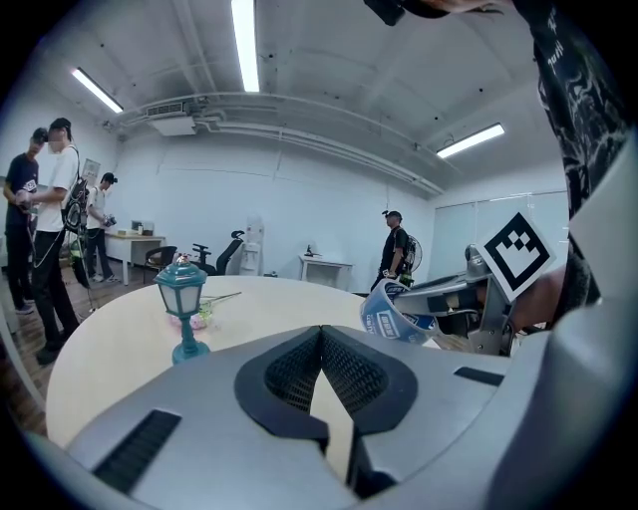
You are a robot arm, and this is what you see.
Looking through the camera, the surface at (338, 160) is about 3.0 m away.
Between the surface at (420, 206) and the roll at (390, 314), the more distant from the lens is the surface at (420, 206).
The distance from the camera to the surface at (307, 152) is 2.8 m.
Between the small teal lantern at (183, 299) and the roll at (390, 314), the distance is 0.3 m.
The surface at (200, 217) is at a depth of 2.4 m.
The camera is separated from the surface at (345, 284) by 3.0 m.
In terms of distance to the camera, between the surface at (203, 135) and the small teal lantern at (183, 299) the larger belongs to the surface at (203, 135).
